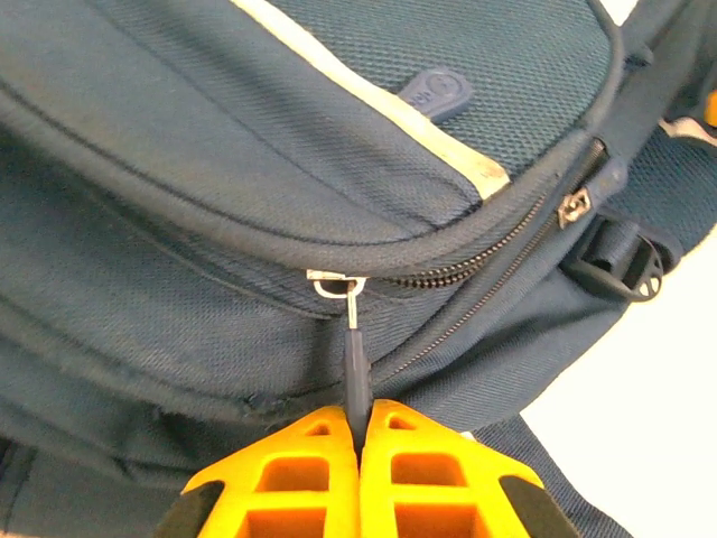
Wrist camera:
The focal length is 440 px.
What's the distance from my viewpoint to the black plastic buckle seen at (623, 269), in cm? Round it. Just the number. 17
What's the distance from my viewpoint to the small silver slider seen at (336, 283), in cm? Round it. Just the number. 9
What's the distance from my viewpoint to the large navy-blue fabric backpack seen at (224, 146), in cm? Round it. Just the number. 8
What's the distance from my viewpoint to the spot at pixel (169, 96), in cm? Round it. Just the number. 8
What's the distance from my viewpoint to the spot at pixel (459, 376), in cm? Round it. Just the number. 13
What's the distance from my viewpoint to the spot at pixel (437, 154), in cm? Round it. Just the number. 8
